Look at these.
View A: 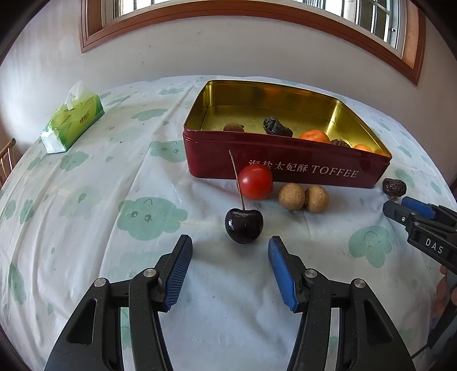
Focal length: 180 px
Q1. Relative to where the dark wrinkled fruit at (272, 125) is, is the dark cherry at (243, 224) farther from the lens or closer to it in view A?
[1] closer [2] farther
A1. [1] closer

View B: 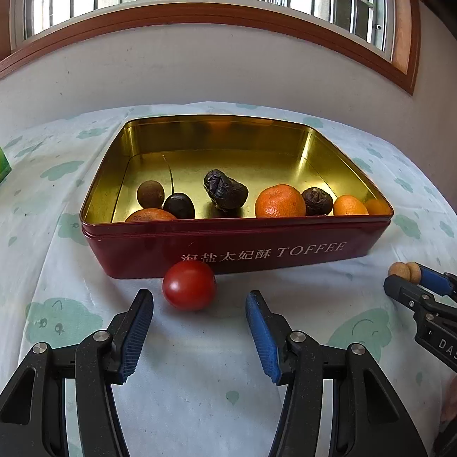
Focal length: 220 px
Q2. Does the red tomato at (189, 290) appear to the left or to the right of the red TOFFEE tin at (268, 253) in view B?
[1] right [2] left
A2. [2] left

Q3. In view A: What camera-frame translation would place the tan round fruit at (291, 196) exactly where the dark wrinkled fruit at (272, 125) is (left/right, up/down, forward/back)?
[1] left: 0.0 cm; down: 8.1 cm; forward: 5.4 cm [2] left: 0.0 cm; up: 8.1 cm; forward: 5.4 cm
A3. [2] left: 0.0 cm; up: 8.1 cm; forward: 5.4 cm

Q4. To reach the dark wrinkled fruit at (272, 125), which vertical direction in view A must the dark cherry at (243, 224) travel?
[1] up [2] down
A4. [1] up

